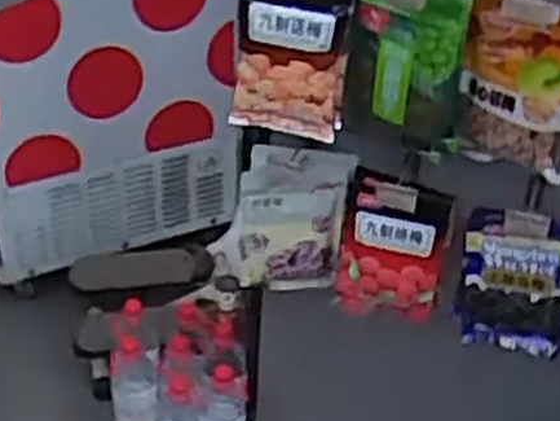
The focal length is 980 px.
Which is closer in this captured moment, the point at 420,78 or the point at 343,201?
the point at 420,78

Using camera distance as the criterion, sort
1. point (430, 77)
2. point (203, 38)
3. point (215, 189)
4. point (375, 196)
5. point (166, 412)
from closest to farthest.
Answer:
1. point (430, 77)
2. point (375, 196)
3. point (166, 412)
4. point (203, 38)
5. point (215, 189)

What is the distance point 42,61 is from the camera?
7.241 feet

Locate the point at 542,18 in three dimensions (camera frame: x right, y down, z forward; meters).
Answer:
(0.326, -0.238, 1.236)

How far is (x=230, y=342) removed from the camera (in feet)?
6.202

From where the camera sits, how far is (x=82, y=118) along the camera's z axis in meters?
2.244

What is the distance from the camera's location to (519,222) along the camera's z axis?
1457 mm

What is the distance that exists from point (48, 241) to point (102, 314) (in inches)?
9.05

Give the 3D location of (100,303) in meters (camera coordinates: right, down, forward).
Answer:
(-0.432, 0.224, 2.342)

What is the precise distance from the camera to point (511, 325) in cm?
154.2

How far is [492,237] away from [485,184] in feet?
0.266

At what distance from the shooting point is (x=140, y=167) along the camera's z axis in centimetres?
242.2

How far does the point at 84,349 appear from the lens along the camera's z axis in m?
2.153

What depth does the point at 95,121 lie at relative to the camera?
7.495 ft

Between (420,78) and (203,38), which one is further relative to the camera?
(203,38)

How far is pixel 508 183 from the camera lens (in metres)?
1.472

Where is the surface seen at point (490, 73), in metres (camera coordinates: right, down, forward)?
(0.293, -0.190, 1.379)

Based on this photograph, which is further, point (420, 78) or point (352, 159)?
point (352, 159)

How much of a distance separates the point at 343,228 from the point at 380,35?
356 mm

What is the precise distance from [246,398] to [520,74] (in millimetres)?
903

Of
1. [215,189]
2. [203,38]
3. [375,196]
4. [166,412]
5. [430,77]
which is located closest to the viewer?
[430,77]

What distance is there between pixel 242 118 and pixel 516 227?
43.6 cm

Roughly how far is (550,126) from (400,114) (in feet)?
0.687
